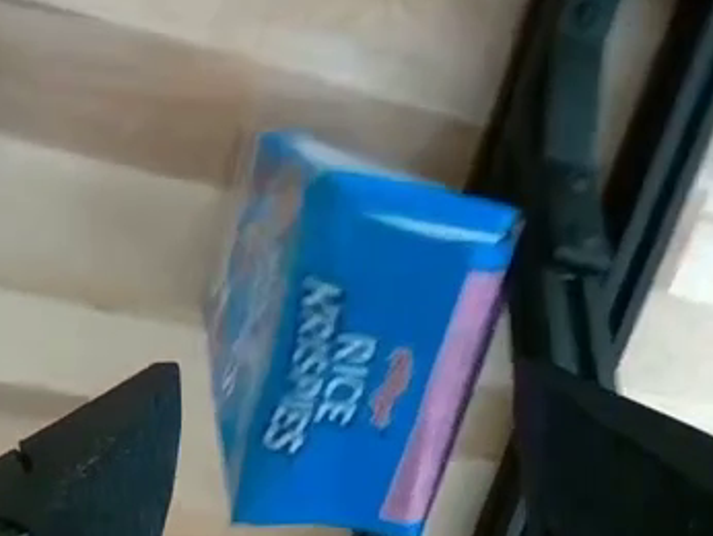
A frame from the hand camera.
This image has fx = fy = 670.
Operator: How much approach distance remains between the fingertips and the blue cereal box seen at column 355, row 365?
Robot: 1.2cm.
